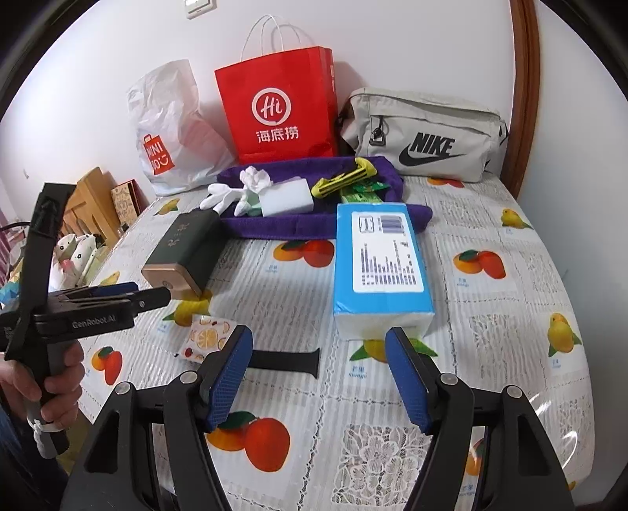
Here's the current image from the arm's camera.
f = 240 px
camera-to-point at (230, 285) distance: 304 mm
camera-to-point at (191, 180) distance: 484 mm
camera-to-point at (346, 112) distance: 467 mm
